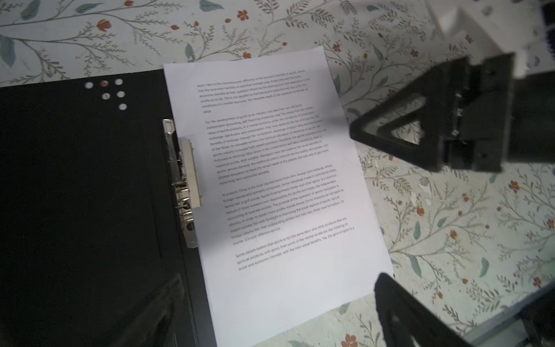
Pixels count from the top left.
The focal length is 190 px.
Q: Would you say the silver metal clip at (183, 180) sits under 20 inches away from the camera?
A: yes
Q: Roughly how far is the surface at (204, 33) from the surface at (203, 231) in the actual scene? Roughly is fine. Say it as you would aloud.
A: nine inches
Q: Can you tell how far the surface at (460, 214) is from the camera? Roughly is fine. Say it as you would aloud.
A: eleven inches
